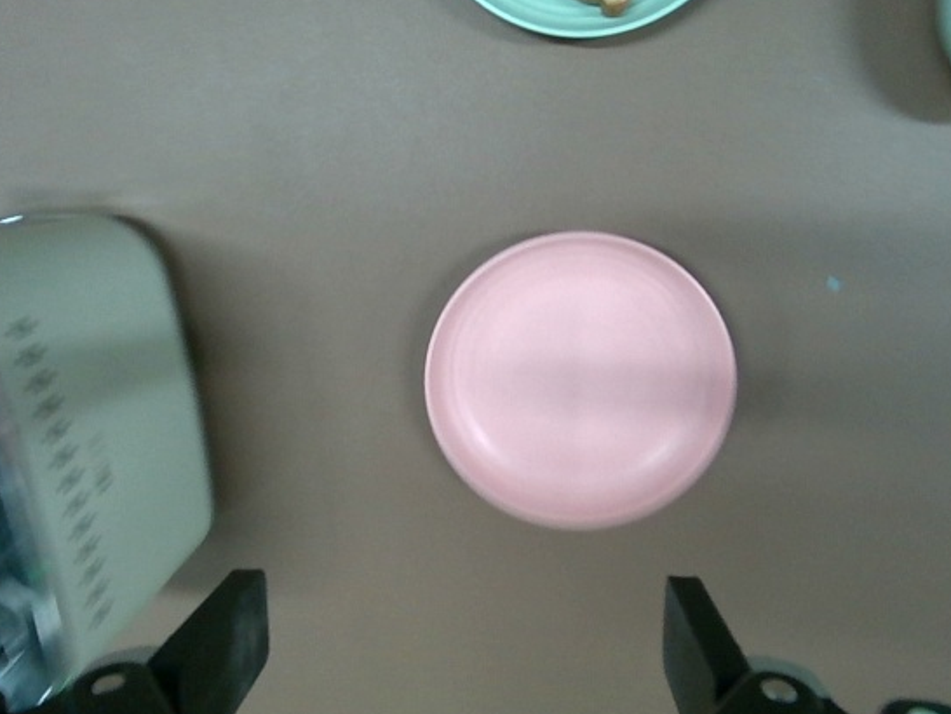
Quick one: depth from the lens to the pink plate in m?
Roughly 0.453 m.

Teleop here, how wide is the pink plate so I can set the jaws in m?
It measures about 0.204 m.

